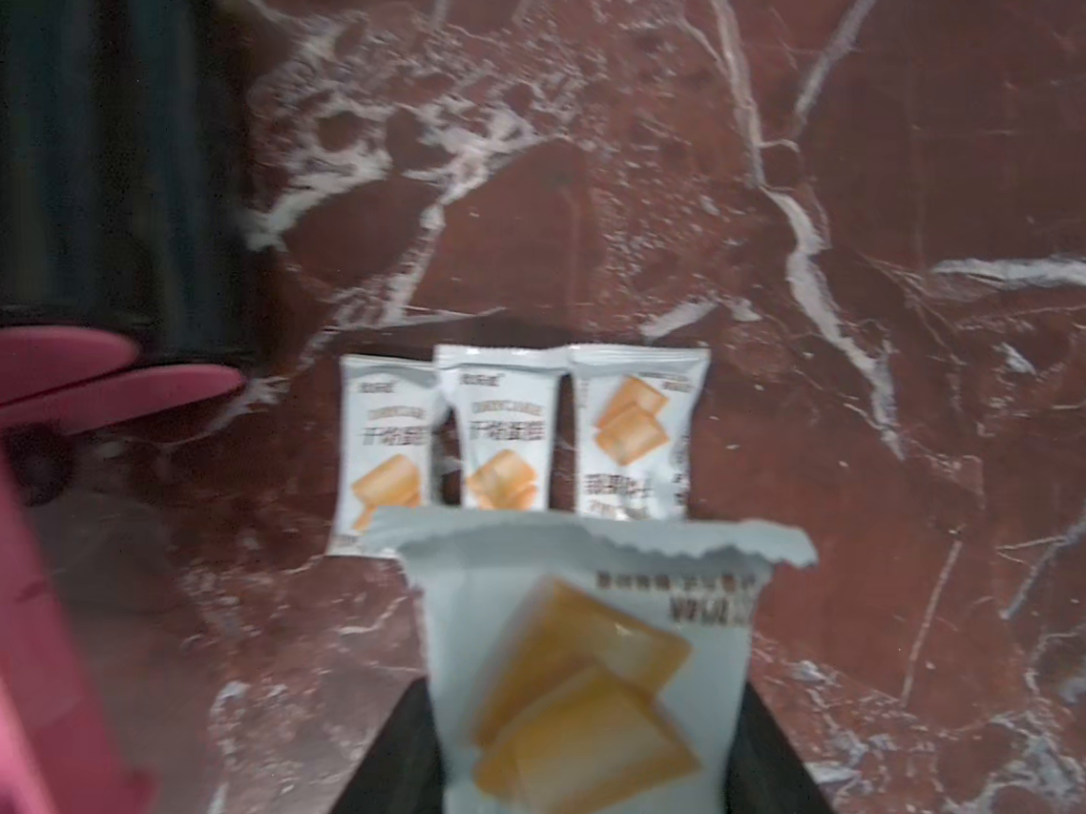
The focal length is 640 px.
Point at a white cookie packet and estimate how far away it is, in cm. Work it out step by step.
Pixel: (391, 390)
Edge pixels: (341, 454), (432, 460)
Apparent span = sqrt((432 - 341)^2 + (460 - 454)^2) = 91 px
True span ≈ 3.7 cm
Depth = focal length * true span / apparent span = 640 * 3.7 / 91 = 26.0 cm
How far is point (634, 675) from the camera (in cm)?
7.9
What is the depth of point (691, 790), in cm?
8.1
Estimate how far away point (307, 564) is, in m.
0.27
